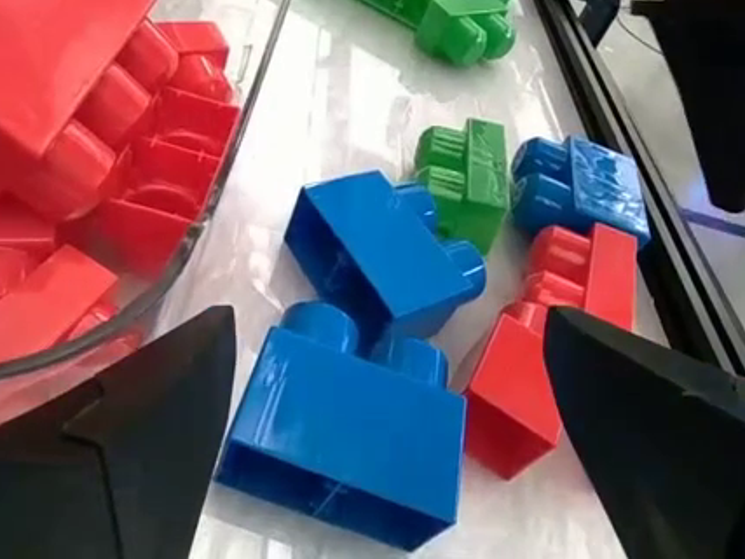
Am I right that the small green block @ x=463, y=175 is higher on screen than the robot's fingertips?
yes
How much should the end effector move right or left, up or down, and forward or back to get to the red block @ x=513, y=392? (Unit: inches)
right 1.9, then down 2.2, then forward 2.4
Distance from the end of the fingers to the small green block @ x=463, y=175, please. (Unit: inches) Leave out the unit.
6.4
